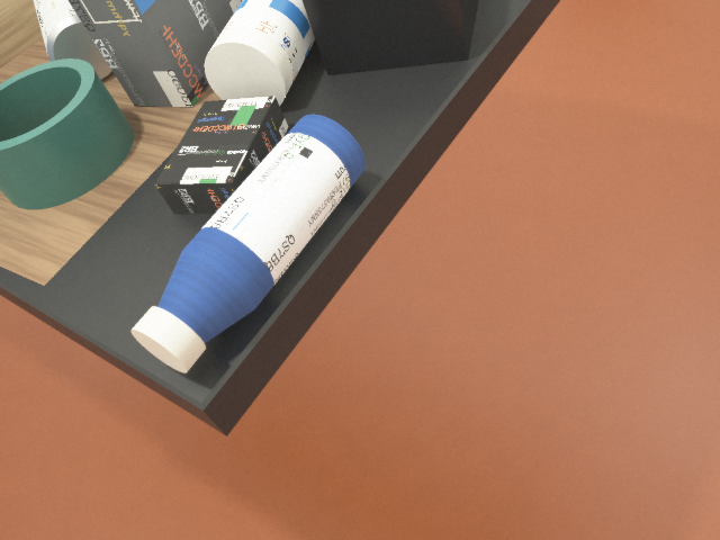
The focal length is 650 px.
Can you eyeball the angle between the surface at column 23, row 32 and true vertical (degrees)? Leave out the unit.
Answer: 0
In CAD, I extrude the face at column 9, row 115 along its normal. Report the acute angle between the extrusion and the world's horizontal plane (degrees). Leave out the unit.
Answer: 0
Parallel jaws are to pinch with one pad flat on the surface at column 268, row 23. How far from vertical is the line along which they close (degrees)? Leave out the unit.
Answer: 36
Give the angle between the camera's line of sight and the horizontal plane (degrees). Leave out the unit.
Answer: 47
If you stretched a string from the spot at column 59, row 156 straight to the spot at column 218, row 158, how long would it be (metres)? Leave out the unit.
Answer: 0.110
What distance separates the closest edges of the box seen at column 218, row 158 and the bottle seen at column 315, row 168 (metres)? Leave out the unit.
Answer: 0.016
